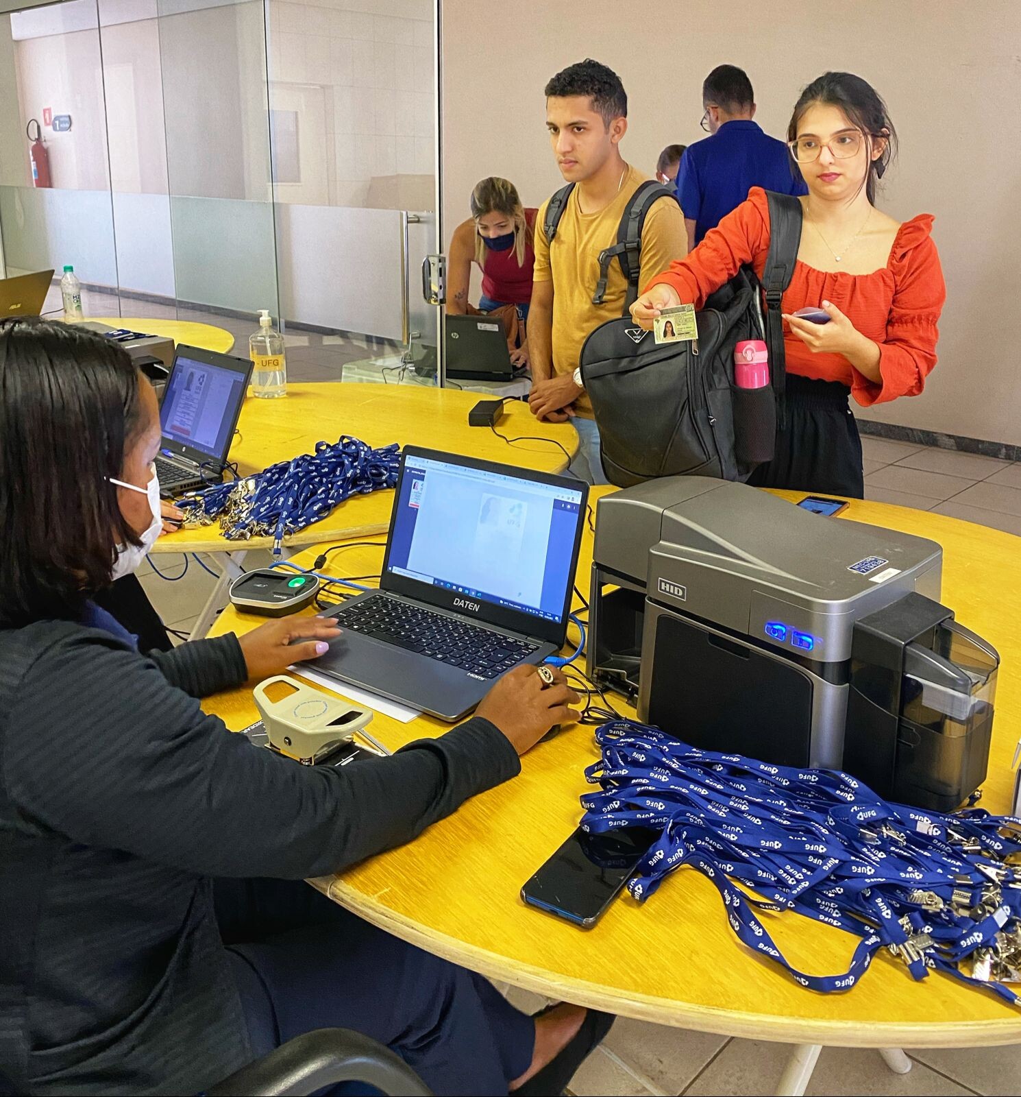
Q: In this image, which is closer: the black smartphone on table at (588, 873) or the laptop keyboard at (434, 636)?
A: the black smartphone on table
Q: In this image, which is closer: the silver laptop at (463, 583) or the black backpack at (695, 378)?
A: the silver laptop
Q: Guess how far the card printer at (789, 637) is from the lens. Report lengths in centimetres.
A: 165.7 centimetres
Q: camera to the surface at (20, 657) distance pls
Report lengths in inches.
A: 58.6 inches
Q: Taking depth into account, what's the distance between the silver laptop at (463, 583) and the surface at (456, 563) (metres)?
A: 0.027 metres
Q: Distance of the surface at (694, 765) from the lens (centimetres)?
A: 173.0 centimetres
